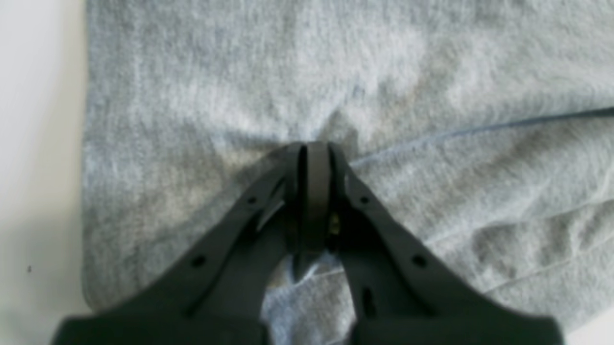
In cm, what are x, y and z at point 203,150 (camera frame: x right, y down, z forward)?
(-4.8, -1.1, 11.5)

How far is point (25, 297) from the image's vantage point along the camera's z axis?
11.7 centimetres

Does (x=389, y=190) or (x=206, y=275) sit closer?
(x=206, y=275)

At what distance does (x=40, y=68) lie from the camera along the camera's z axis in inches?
4.30

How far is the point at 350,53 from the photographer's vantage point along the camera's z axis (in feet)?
0.410

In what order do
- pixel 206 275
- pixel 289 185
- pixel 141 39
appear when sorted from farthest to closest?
pixel 141 39
pixel 289 185
pixel 206 275

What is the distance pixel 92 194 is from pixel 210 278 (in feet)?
0.302

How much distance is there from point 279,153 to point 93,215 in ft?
0.280

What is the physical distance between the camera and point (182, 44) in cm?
11.3

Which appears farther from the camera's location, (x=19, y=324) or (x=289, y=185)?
(x=19, y=324)

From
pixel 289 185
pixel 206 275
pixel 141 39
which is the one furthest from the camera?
pixel 141 39

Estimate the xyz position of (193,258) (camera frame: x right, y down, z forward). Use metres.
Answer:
(-0.028, 0.020, 0.062)

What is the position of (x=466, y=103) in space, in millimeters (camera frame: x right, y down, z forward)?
(77, -36, 129)

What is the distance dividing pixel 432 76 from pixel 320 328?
0.131m

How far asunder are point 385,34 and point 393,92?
0.030 metres

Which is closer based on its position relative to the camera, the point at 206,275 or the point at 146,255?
the point at 206,275

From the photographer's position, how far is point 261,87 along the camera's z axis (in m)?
0.119

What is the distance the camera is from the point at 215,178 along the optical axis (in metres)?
0.114

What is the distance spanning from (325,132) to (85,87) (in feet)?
0.344

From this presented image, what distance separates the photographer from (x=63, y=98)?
11.0 centimetres

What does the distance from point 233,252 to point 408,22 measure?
13.4 cm

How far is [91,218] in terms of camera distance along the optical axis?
0.368 feet

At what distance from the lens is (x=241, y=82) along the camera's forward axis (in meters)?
0.118
